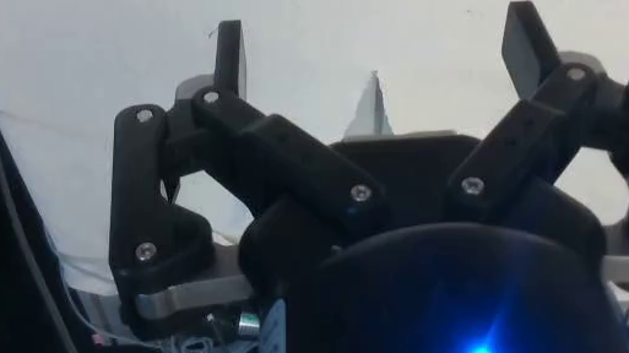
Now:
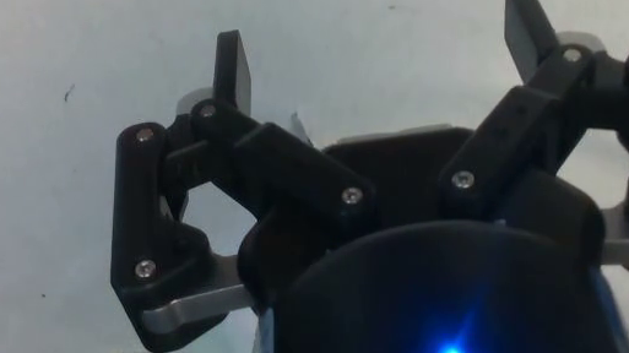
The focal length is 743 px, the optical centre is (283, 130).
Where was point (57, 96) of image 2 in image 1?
[204, 32]
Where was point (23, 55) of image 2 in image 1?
[191, 1]
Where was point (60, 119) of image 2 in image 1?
[200, 49]
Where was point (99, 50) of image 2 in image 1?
[249, 6]
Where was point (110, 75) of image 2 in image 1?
[250, 24]
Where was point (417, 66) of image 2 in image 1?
[471, 51]
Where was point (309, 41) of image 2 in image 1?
[403, 23]
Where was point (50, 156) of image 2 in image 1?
[181, 73]
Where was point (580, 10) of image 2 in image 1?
[590, 32]
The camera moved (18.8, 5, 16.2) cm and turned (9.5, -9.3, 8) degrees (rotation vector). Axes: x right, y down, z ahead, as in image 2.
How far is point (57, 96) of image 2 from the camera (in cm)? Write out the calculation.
Match in image 1: (204, 32)
Lens distortion: small
Without the rotation = (204, 32) rotated by (-9.5, 9.3, -8) degrees = (321, 159)
Parallax in x = 321 - 57 = 264 px
Pixels from centre = 321 - 283 = 38 px
Depth = (focal length * move right - pixels from centre * move ahead) / parallax = (743 * 18.8 - 38 * 16.2) / 264 = (13968.4 - 615.6) / 264 = 13352.8 / 264 = 50.6 cm
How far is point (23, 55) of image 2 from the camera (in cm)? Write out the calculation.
Match in image 1: (191, 1)
Lens distortion: small
Without the rotation = (191, 1) rotated by (-9.5, 9.3, -8) degrees = (304, 131)
Parallax in x = 304 - 23 = 281 px
Pixels from centre = 304 - 283 = 21 px
Depth = (focal length * move right - pixels from centre * move ahead) / parallax = (743 * 18.8 - 21 * 16.2) / 281 = (13968.4 - 340.2) / 281 = 13628.2 / 281 = 48.5 cm
